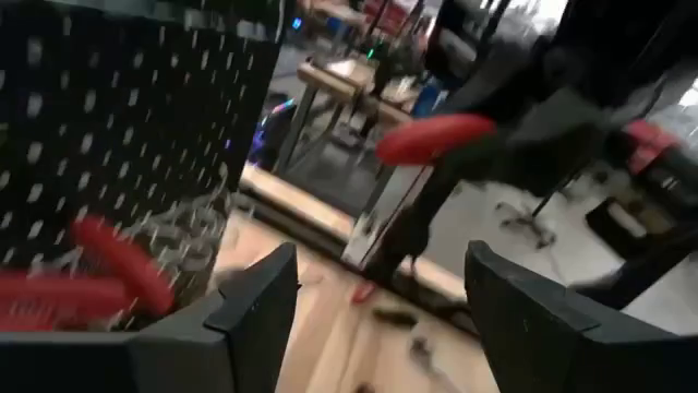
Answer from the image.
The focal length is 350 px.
Depth estimate for point (284, 157), please.
Answer: ~209.4 centimetres
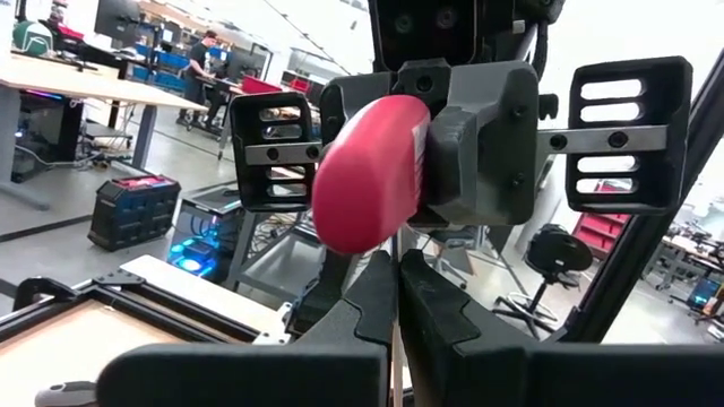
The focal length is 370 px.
Depth estimate for point (623, 146), please.
Answer: ~13.9 centimetres
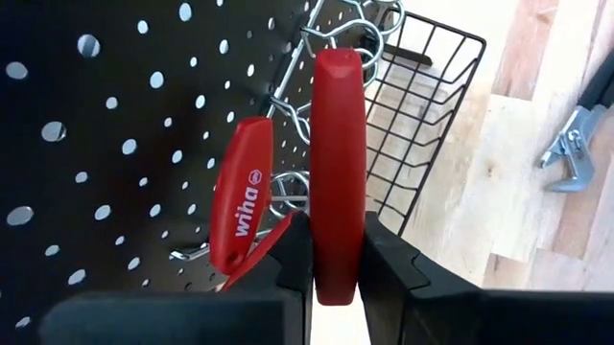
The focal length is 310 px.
Depth estimate for point (475, 164), please.
Answer: ~36.3 centimetres
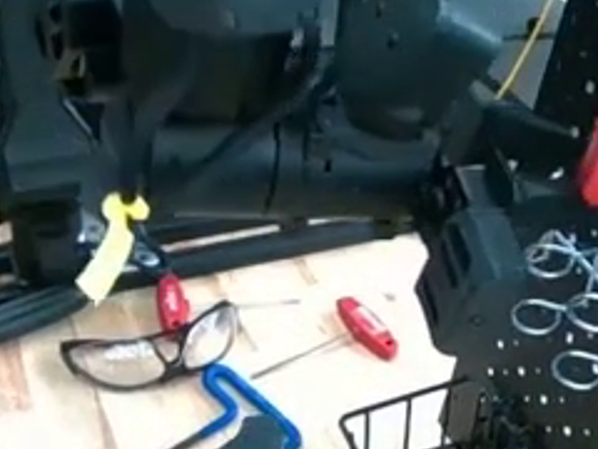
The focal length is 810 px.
Depth estimate for point (195, 407), please.
Answer: ~62.2 centimetres
